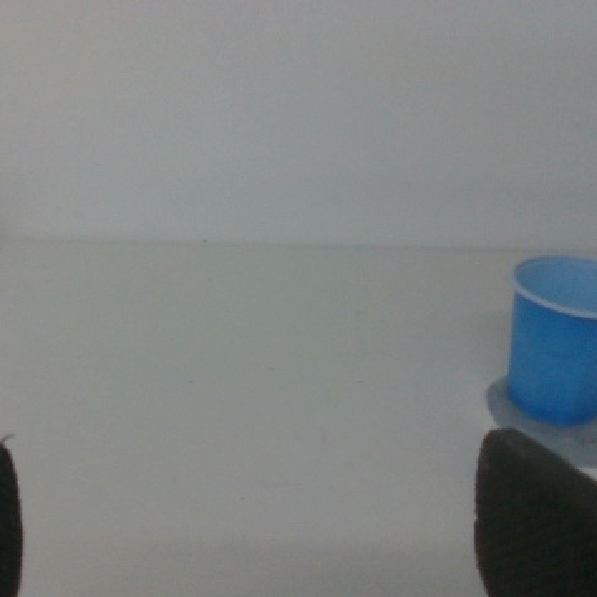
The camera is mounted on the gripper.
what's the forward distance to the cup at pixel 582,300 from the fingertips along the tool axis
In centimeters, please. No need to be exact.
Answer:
Looks like 28 centimeters.
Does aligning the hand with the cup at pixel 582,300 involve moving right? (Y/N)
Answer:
Y
